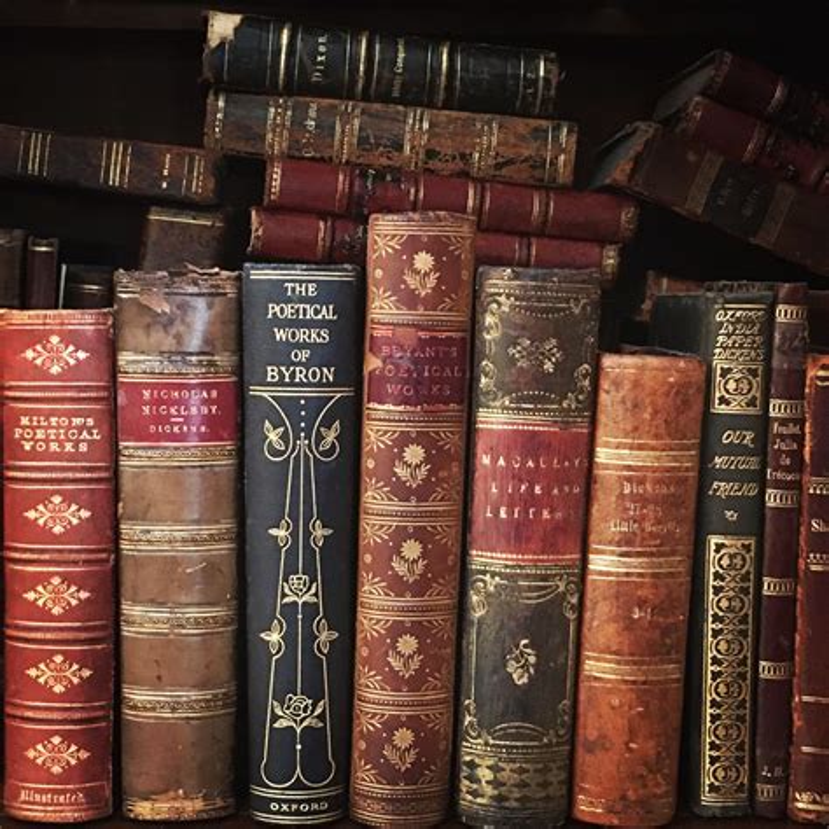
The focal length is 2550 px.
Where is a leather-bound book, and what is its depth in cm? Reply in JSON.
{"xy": [301, 532], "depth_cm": 87.7}
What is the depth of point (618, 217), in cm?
104.0
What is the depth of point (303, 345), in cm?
87.0
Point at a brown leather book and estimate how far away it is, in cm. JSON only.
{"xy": [179, 537], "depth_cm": 87.7}
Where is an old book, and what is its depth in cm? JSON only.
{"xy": [408, 516], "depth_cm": 87.0}
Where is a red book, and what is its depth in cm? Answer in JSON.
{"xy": [446, 195], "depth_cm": 103.1}
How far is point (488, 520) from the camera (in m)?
0.874
